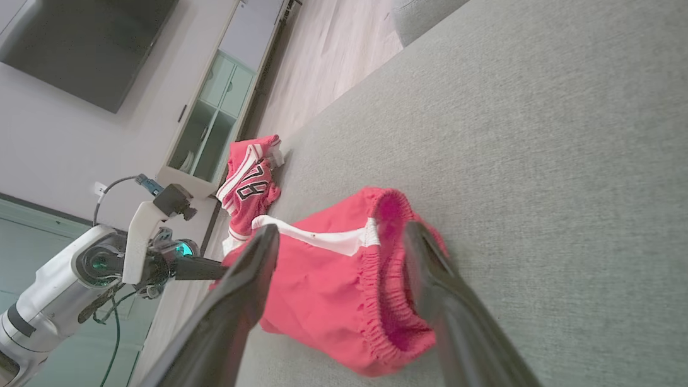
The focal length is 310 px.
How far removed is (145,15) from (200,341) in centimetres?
297.5

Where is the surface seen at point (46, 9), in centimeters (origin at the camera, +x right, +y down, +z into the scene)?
(-190.1, -118.7, 189.8)

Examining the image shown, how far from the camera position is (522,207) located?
19.3 centimetres

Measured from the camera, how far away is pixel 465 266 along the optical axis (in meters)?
0.21

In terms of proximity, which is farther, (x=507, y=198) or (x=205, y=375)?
(x=507, y=198)

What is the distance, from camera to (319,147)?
48.1cm

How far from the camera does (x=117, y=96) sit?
207.3cm

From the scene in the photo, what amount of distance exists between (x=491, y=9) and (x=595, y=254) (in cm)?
25.0

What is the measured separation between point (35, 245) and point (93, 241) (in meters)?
2.59

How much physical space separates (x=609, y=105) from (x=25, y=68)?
272.5 centimetres

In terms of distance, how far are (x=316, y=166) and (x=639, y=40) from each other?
352 millimetres

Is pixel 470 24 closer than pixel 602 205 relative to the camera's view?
No

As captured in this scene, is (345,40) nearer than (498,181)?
No

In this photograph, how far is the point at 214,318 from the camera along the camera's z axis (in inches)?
2.73

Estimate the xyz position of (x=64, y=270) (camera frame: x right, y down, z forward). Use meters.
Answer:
(-0.310, 0.084, 0.325)

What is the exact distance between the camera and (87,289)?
334 millimetres

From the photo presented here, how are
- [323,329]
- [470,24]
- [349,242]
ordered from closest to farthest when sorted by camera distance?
1. [323,329]
2. [349,242]
3. [470,24]

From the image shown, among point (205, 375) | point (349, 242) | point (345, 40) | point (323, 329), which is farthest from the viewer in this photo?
point (345, 40)

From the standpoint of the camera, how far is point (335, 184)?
15.22 inches

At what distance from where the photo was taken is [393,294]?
18.4cm

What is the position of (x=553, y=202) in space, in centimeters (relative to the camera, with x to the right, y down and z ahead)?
(12.1, 0.5, 18.0)

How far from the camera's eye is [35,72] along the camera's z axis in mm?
1813

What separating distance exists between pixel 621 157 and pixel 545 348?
10.8 cm
